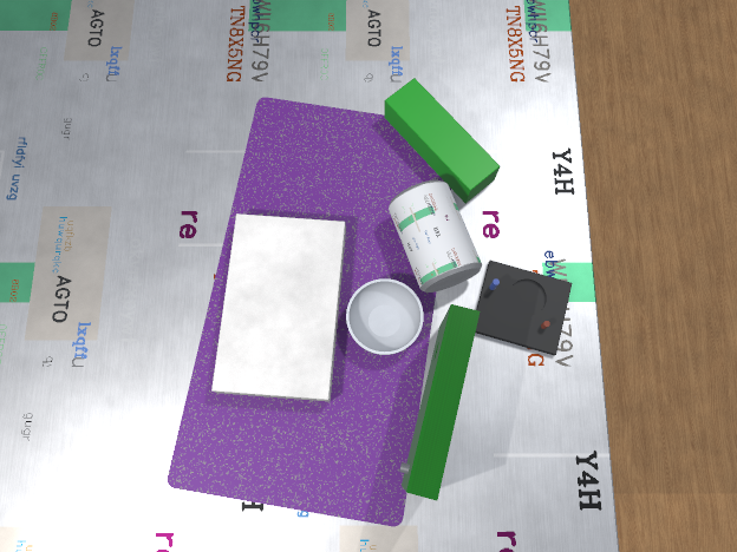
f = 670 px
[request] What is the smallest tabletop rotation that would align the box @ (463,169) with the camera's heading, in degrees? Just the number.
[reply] 38
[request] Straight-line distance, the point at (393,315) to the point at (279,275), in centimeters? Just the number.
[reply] 13.9
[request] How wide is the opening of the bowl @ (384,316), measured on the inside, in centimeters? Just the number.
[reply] 8.0
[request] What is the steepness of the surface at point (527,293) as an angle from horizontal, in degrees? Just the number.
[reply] 0
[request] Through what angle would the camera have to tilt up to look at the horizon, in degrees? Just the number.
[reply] 75
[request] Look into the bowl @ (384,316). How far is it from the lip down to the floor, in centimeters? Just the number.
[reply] 2.8
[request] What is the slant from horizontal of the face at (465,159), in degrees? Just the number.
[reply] 0
